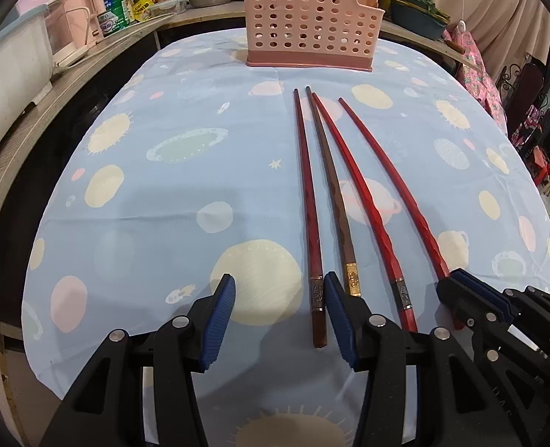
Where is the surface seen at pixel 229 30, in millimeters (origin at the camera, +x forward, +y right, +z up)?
(385, -111, 456)

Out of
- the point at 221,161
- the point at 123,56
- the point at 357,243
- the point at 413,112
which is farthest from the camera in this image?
the point at 123,56

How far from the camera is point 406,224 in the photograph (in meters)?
0.14

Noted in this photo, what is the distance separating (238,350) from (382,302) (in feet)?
0.29

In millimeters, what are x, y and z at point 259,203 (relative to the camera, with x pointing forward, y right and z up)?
(152, -10, 13)

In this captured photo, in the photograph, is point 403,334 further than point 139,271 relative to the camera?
No

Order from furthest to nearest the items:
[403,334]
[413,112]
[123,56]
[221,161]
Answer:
[123,56]
[413,112]
[221,161]
[403,334]

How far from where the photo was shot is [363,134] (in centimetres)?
18.6

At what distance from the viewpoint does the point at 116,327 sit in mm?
109

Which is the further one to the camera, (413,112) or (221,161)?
(413,112)

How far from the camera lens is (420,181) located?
16.3 cm

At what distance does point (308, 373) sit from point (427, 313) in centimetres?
8.4

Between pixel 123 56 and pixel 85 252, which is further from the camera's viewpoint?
pixel 123 56

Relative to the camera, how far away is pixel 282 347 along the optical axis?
10.9 cm

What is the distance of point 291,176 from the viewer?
6.40 inches

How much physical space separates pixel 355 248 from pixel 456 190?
129 millimetres

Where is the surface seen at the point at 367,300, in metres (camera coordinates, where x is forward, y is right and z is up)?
(0.121, 0.054, -0.046)

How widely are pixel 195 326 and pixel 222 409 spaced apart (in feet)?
0.21

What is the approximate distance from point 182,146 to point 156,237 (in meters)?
0.09

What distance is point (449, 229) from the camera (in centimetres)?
14.1

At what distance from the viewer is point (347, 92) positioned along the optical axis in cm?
22.3

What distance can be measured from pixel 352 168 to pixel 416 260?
0.08 metres

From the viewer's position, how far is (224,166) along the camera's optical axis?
16.7 centimetres
